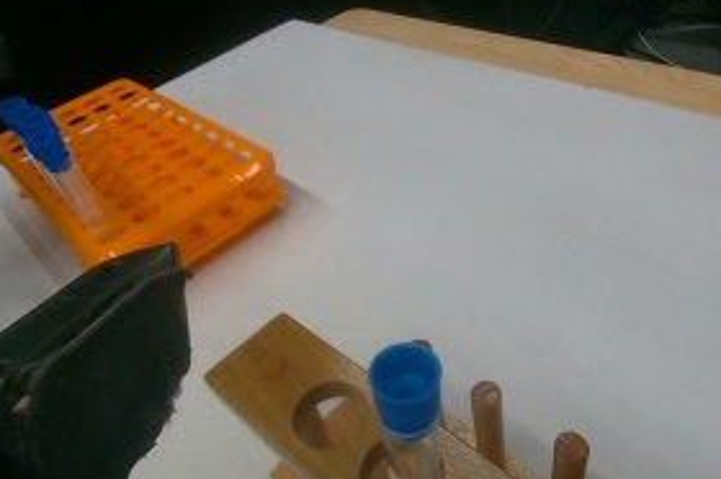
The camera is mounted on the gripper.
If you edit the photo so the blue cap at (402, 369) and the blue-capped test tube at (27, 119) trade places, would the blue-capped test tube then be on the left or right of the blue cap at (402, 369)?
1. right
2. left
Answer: 1
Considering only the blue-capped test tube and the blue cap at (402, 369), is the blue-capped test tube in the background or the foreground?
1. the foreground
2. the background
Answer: 2
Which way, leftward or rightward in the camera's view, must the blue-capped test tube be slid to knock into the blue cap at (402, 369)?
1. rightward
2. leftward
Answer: 1
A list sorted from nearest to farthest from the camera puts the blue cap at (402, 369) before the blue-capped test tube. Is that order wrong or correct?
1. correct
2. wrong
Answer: 1
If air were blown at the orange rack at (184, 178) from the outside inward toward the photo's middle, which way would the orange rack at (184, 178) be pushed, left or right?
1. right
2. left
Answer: 1
